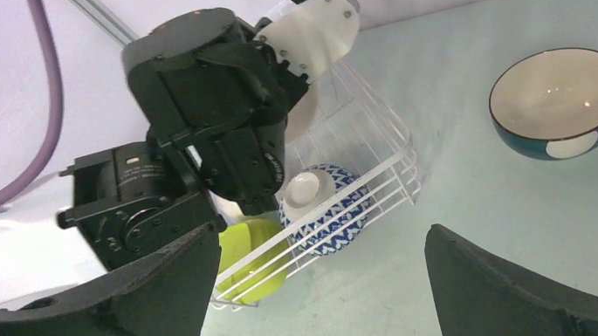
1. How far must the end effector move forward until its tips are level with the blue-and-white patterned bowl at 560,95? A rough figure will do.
24 centimeters.
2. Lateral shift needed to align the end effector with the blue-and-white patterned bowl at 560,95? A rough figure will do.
24 centimeters to the right.
